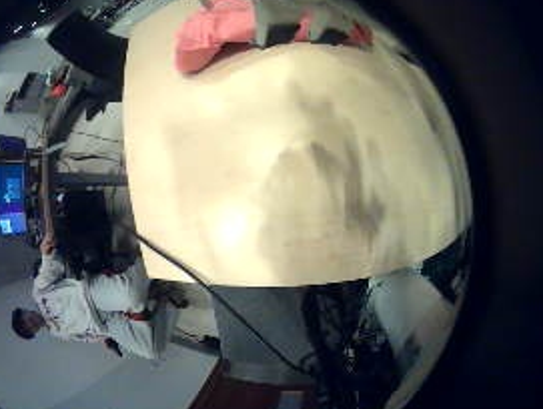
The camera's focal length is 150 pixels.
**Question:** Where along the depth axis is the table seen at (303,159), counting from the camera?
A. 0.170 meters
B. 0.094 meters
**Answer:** A. 0.170 meters

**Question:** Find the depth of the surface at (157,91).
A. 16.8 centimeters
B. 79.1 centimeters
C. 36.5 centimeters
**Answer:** A. 16.8 centimeters

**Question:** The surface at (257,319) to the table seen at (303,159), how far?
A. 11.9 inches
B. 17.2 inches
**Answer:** B. 17.2 inches

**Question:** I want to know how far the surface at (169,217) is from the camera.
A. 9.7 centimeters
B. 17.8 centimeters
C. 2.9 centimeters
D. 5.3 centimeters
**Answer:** B. 17.8 centimeters

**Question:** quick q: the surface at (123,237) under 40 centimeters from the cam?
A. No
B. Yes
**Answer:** A. No

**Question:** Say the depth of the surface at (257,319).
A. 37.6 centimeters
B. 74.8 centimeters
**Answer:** A. 37.6 centimeters

